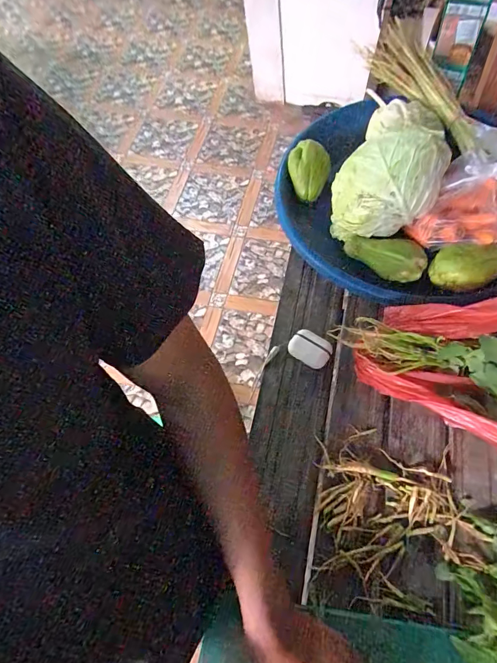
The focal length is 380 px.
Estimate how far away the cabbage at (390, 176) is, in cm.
59.7
